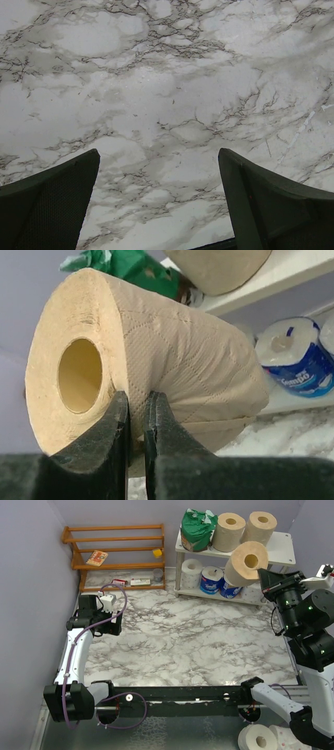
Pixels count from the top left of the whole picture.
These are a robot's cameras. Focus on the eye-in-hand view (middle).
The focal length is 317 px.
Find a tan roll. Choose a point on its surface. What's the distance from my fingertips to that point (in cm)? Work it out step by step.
Where the fingertips would meet: pixel (141, 397), depth ≈ 14.9 cm
Tan roll: pixel (170, 358), depth ≈ 15.0 cm
Ahead = object depth - fingertip depth = 15.0 - 14.9 = 0.1 cm
Right of the fingertips ≈ 1.4 cm
Down from the fingertips ≈ -1.9 cm
Distance = sqrt(ahead^2 + right^2 + down^2) = sqrt(0.1^2 + 1.4^2 + (-1.9)^2) = 2.4 cm
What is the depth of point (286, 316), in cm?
75.7
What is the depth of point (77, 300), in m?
0.167
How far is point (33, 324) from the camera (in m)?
0.872
